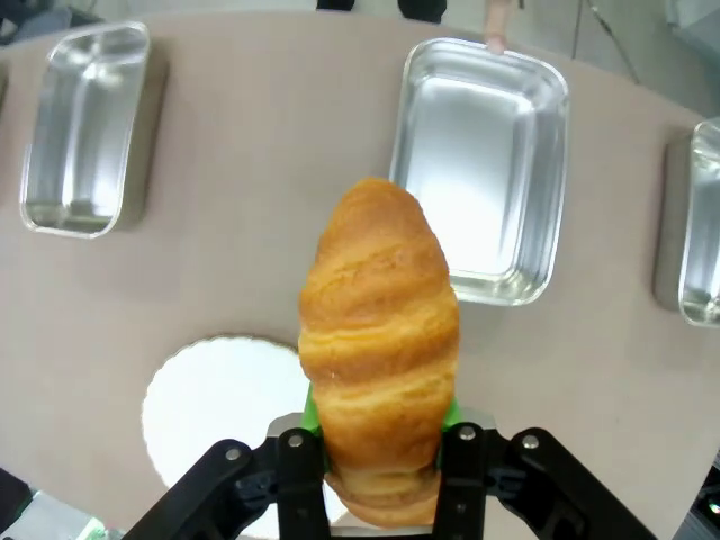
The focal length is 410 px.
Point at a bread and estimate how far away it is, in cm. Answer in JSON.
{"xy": [378, 303], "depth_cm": 10.6}
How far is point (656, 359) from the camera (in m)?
0.335
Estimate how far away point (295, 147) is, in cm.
32.5
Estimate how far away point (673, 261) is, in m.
0.288
